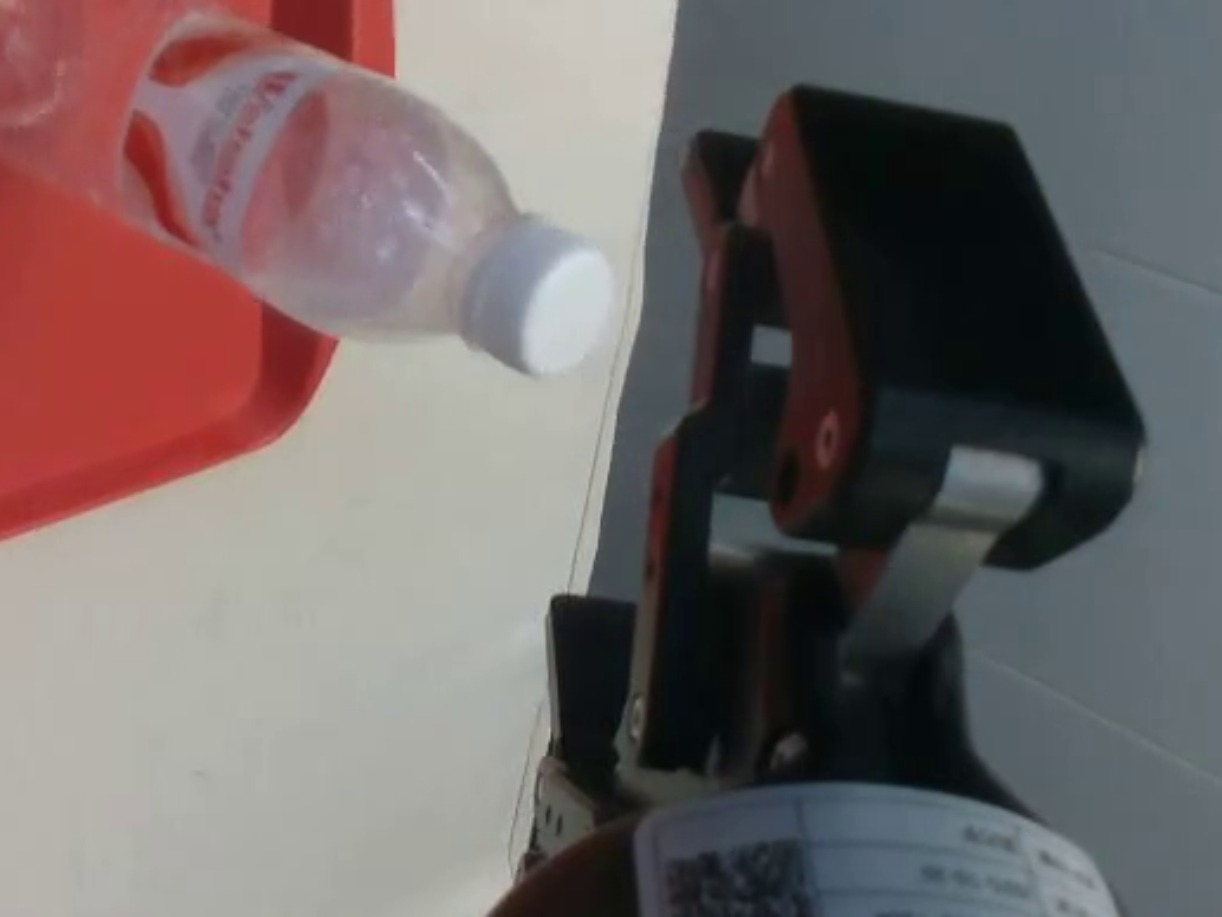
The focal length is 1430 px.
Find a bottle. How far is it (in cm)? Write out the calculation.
Pixel: (249, 147)
Edges: (210, 261), (323, 54)
Apparent size = √((323 − 210)² + (261 − 54)²) = 236 px
Real size ≈ 5.5 cm
Depth = focal length × real size / apparent size = 1430 × 5.5 / 236 = 33.3 cm
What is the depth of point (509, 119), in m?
0.618
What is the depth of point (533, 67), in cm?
61.4
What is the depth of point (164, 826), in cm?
66.6
